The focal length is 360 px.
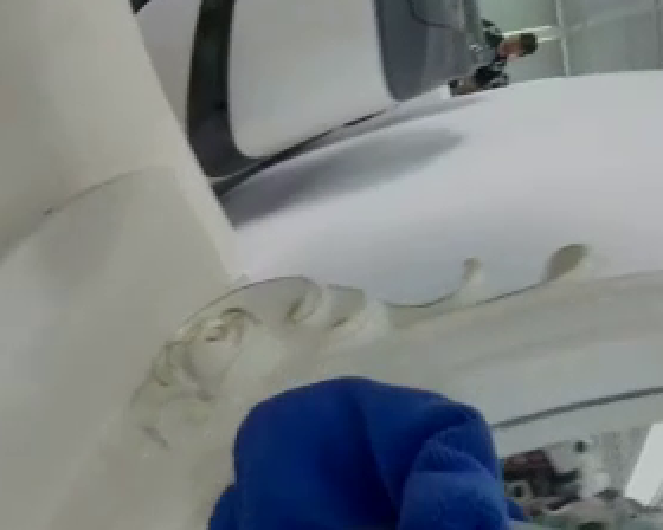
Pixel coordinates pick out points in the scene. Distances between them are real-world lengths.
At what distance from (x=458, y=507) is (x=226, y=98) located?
620 mm

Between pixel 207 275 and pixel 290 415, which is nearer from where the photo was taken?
pixel 290 415

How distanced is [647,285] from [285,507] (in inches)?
6.70

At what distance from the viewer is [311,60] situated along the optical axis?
0.510 m

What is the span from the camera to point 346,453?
0.336 ft

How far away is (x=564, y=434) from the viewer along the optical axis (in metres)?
0.121

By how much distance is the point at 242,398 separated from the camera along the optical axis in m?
0.190

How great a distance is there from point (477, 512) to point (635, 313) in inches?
4.17

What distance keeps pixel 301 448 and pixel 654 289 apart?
0.514 feet

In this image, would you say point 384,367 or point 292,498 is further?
point 384,367

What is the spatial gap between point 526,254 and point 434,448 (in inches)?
8.02

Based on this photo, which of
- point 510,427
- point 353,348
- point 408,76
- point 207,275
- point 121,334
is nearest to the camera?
point 510,427

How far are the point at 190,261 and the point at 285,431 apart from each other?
26.9 cm

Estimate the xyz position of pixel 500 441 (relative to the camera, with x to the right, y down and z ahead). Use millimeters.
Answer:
(70, 76, 129)

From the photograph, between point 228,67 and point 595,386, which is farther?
point 228,67

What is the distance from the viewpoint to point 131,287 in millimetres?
298

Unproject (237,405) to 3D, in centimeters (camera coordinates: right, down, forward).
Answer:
(-5.2, 7.2, 18.7)

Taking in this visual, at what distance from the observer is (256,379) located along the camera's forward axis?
0.657ft

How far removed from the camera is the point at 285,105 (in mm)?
569

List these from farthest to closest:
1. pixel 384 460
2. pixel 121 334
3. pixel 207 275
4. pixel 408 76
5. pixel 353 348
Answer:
pixel 408 76, pixel 207 275, pixel 121 334, pixel 353 348, pixel 384 460

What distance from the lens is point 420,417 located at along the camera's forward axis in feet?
0.320

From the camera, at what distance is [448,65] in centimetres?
54.3

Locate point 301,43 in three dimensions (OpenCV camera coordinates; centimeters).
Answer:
(-5.5, -30.6, 49.7)
